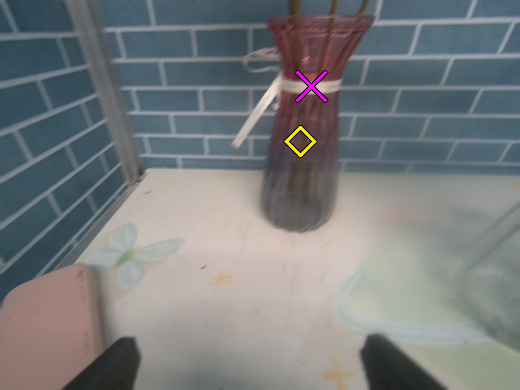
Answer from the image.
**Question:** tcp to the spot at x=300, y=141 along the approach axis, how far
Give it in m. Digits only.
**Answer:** 0.201

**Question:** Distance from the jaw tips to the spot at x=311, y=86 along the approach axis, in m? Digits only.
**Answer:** 0.193

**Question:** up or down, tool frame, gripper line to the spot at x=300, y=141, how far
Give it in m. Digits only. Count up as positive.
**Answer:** 0.025

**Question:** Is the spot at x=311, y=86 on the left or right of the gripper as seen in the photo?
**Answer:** right

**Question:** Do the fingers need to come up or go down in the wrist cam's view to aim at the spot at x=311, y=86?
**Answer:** up

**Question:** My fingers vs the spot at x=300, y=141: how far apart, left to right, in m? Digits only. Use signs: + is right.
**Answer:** 0.056

